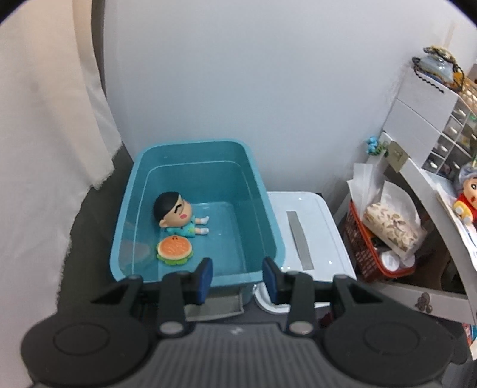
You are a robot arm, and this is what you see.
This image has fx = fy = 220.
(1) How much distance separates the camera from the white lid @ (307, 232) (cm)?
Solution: Approx. 42.4 centimetres.
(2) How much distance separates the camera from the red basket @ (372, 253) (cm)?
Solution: Approx. 37.9 centimetres.
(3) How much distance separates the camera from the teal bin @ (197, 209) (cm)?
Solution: Approx. 46.1 centimetres.
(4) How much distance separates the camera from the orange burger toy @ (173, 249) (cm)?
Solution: Approx. 35.7 centimetres.
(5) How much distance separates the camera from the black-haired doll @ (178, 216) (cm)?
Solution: Approx. 36.4 centimetres.
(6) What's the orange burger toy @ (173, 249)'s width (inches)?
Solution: Approx. 2.4 inches.
